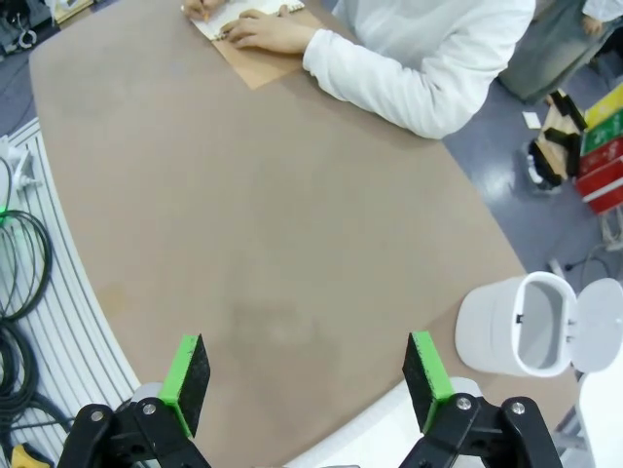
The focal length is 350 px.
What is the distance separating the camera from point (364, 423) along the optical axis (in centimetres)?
43.2

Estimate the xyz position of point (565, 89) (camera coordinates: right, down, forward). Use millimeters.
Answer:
(1882, -1157, 1977)

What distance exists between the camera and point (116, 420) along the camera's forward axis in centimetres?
8.3

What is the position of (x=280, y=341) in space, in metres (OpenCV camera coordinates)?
(-0.042, 0.127, 0.453)

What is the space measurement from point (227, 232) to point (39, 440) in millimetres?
574

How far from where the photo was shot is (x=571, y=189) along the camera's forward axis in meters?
1.716

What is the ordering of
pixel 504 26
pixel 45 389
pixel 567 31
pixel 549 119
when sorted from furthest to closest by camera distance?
pixel 549 119 > pixel 567 31 > pixel 45 389 > pixel 504 26

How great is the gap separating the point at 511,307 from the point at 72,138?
688 millimetres

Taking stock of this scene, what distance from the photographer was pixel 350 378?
454 mm

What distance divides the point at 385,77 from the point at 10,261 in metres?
0.785

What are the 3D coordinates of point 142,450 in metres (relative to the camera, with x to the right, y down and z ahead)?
(-0.051, 0.061, 0.085)

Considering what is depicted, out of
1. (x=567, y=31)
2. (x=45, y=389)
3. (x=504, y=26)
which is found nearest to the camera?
(x=504, y=26)

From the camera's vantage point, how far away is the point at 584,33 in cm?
117.8

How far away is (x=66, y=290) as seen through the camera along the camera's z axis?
0.547m

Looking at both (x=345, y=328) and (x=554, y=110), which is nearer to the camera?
(x=345, y=328)

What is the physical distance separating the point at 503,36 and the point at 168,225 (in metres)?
0.579

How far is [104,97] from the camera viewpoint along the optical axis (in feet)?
1.635

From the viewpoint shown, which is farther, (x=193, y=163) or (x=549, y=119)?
(x=549, y=119)

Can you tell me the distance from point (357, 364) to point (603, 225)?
214.5 cm

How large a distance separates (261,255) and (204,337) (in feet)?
0.438

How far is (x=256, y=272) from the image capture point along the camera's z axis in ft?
1.542

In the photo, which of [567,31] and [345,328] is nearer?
[345,328]

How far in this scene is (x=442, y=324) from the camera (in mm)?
490
